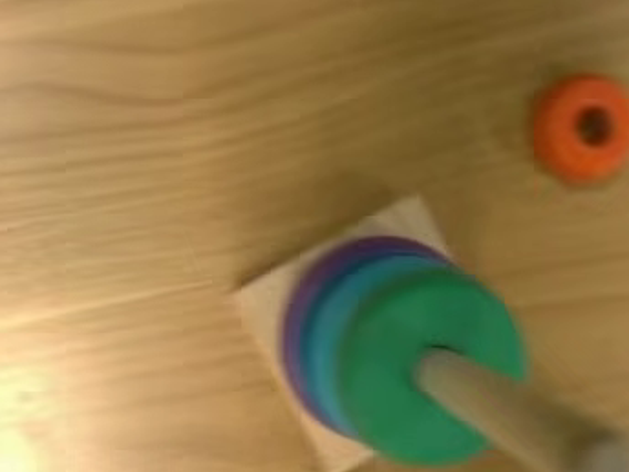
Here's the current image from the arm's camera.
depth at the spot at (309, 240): 29.5 cm
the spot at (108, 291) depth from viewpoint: 28.3 cm
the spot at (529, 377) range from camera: 31.1 cm
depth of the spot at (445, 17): 30.3 cm
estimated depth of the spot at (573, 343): 31.5 cm
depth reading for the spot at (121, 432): 28.4 cm
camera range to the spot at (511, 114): 30.8 cm
